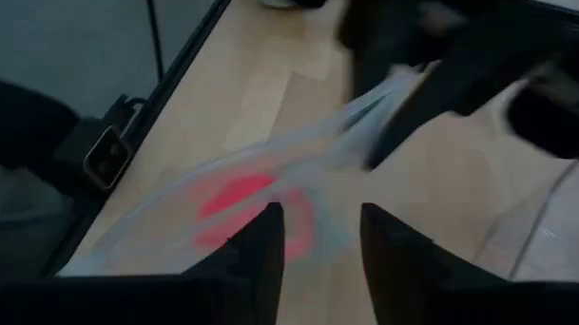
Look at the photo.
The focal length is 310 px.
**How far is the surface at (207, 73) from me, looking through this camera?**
From the viewpoint of this photo, the surface at (207, 73) is 36.9 centimeters away.

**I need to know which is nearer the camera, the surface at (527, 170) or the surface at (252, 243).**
Of the surface at (527, 170) and the surface at (252, 243), the camera is closer to the surface at (252, 243).

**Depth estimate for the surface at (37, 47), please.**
The surface at (37, 47) sits 144.1 centimeters from the camera.

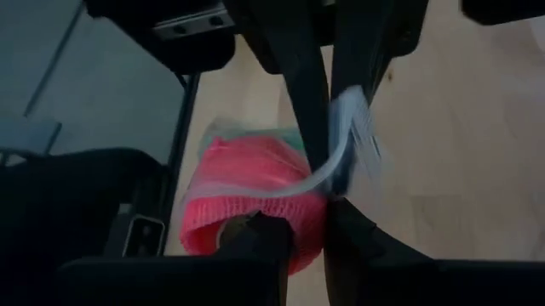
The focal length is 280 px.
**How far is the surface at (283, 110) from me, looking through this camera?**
From the viewpoint of this photo, the surface at (283, 110) is 32.3 centimeters away.

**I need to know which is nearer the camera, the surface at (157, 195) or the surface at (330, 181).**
Of the surface at (157, 195) and the surface at (330, 181), the camera is closer to the surface at (330, 181).

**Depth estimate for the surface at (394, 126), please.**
The surface at (394, 126) sits 27.6 centimeters from the camera.

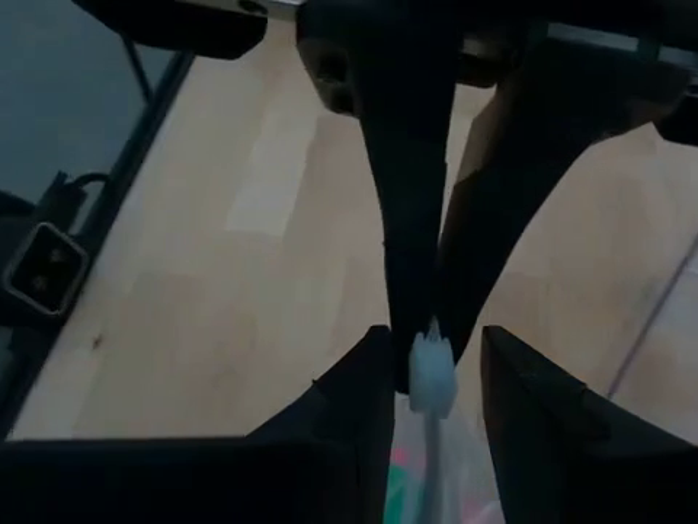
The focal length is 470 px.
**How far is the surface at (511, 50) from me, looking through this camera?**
From the viewpoint of this photo, the surface at (511, 50) is 8.9 centimeters away.

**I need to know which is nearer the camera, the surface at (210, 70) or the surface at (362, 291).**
Of the surface at (210, 70) and the surface at (362, 291), the camera is closer to the surface at (362, 291).

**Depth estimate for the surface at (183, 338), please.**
The surface at (183, 338) sits 28.8 centimeters from the camera.

